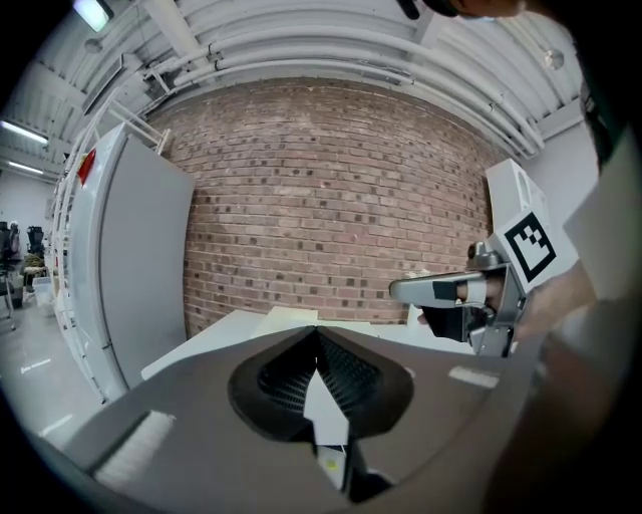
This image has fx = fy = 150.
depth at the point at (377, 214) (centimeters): 81.1
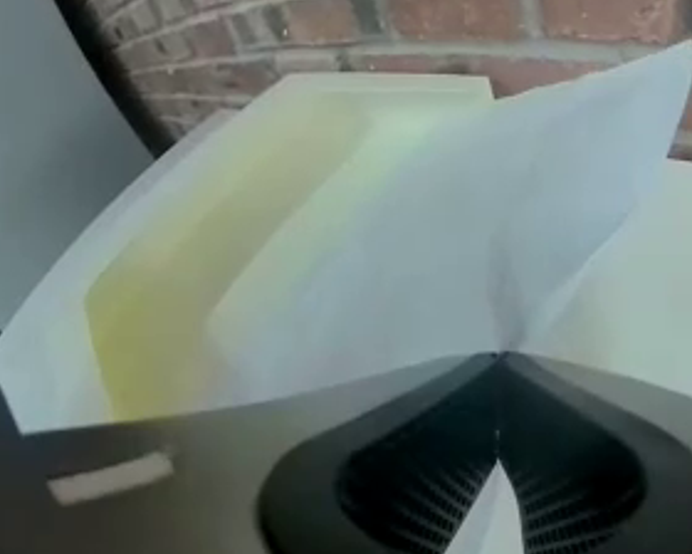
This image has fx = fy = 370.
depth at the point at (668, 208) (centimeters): 16.5
